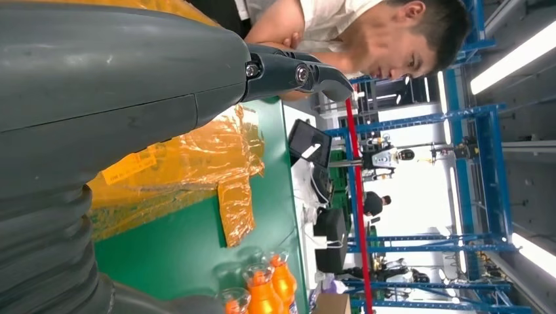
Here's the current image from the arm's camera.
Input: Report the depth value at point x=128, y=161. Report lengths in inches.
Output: About 12.6 inches.
